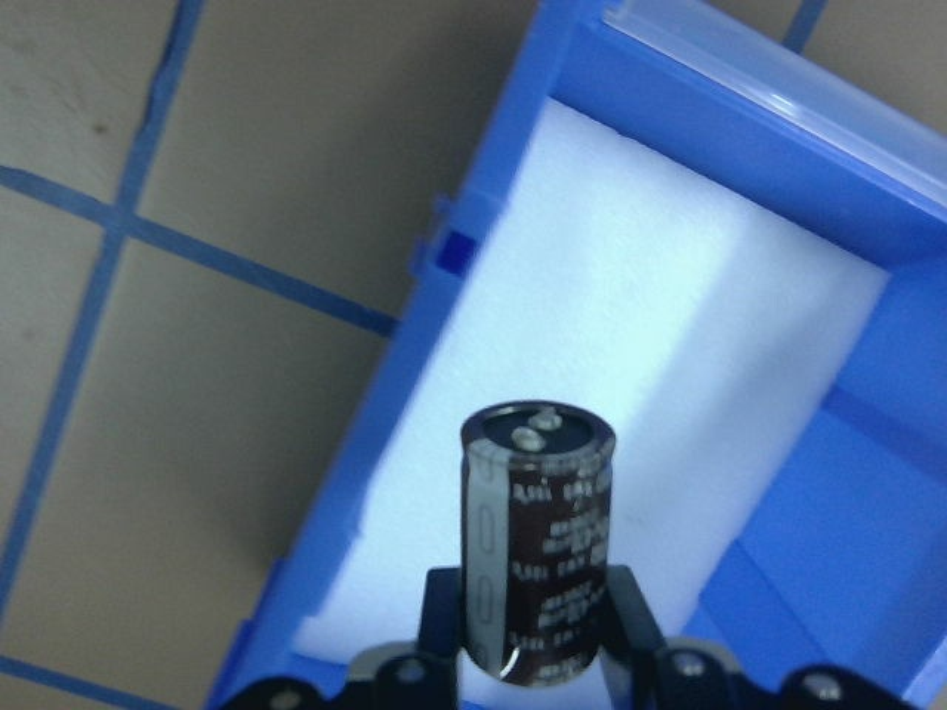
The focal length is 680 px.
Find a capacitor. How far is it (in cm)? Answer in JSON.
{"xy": [537, 457], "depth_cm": 12.6}
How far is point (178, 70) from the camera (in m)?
0.290
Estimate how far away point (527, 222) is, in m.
0.313
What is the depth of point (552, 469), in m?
0.125
